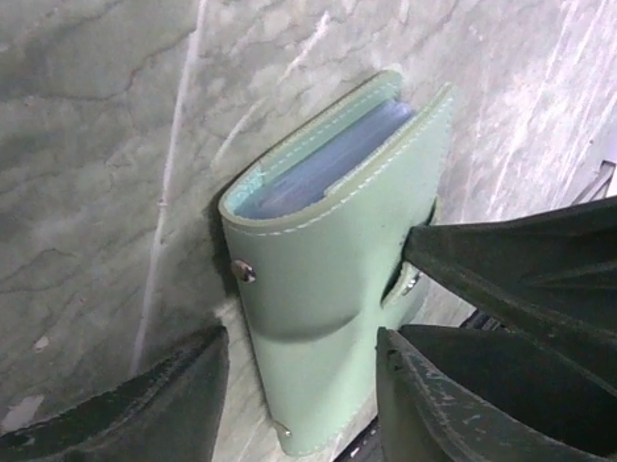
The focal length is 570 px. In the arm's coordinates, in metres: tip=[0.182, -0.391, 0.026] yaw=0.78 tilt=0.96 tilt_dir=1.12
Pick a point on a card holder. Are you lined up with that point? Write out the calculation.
Card holder: at (330, 286)
Spot straight below the gripper: (295, 337)
Gap right in the picture ~ 0.006 m
Gap up in the picture ~ 0.016 m
Picture right, in the arm's axes = (cos(yaw), sin(yaw)) = (cos(0.78), sin(0.78)) = (0.711, 0.703)
Picture up, in the arm's axes = (-sin(yaw), cos(yaw)) = (-0.703, 0.711)
Move = gap right * picture right + gap up * picture up = 0.006 * (0.711, 0.703) + 0.016 * (-0.703, 0.711) = (-0.007, 0.016) m
Target = tip + move = (0.182, -0.391) + (-0.007, 0.016) = (0.175, -0.375) m
Length of the move = sqrt((-0.007)**2 + 0.016**2) = 0.017 m
Lined up (within 0.02 m)? 0.017 < 0.02, so yes
